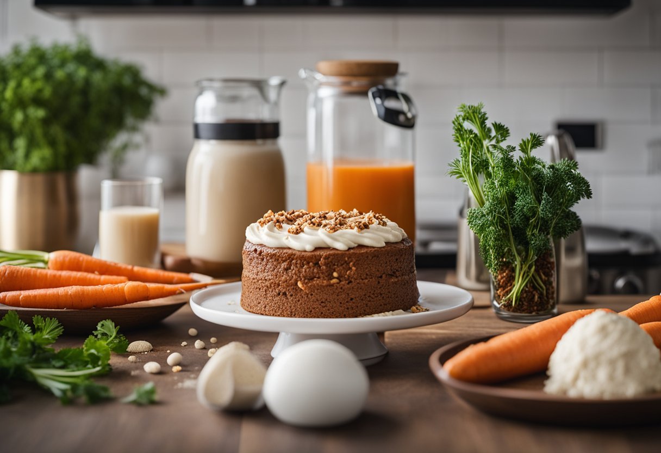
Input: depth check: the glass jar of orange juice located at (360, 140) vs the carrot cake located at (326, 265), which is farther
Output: the glass jar of orange juice
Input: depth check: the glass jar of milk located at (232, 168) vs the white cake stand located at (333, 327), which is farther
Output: the glass jar of milk
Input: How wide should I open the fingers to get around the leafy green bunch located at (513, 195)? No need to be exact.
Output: about 110 mm
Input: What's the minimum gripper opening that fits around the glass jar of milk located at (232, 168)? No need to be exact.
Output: about 107 mm
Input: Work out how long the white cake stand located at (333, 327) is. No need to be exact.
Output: about 227 mm
